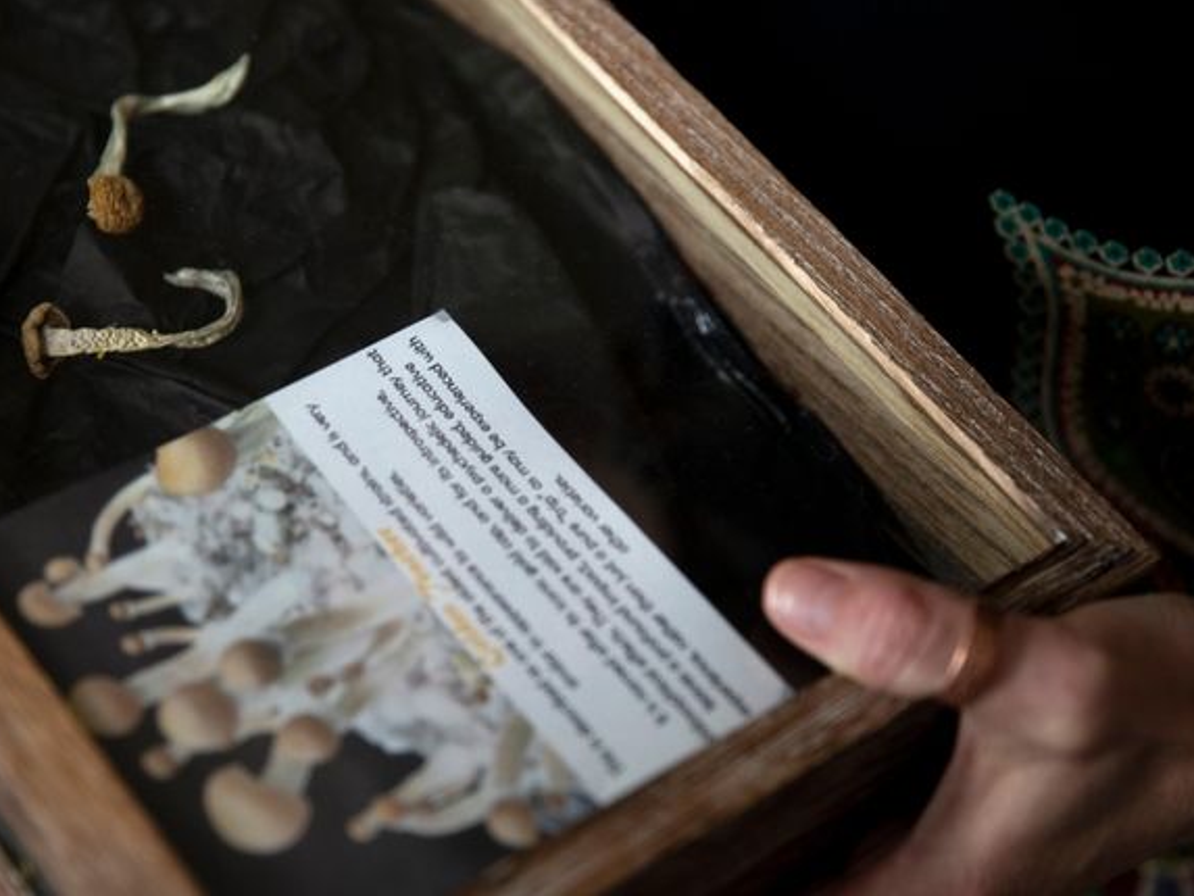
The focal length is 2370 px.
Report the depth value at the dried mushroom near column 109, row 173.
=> 0.590 m.
